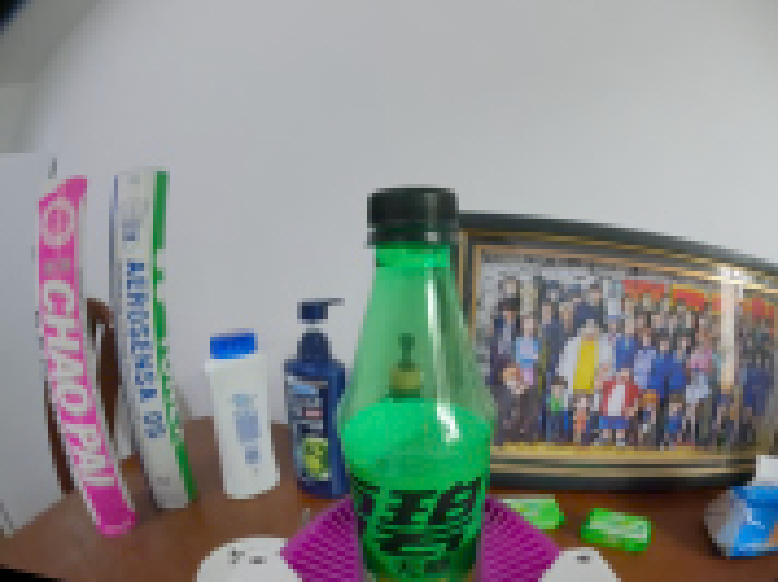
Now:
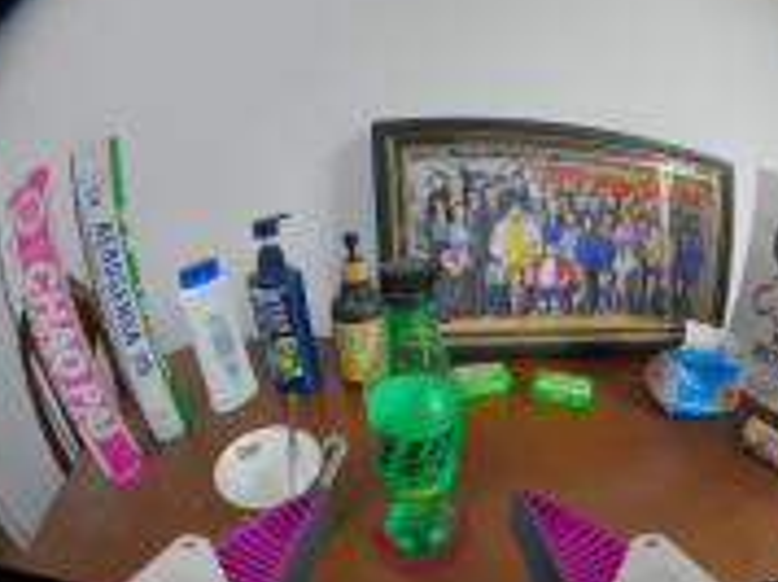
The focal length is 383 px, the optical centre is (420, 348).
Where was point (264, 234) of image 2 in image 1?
[311, 317]
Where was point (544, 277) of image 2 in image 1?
[611, 405]
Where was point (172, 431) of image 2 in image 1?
[175, 500]
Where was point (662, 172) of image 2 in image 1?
[739, 288]
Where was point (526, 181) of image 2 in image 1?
[604, 296]
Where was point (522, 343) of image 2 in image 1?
[579, 476]
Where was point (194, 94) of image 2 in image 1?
[262, 150]
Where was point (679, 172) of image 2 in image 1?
[752, 286]
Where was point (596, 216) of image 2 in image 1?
[672, 338]
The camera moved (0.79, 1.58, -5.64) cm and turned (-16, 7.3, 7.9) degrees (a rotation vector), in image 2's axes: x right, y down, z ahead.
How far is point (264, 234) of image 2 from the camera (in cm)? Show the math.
Match in image 1: (311, 317)
Lens distortion: too large to triangulate
Estimated depth ≈ 42.1 cm
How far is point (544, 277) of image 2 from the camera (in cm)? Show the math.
Match in image 1: (611, 405)
Lens distortion: too large to triangulate
Estimated depth ≈ 54.1 cm
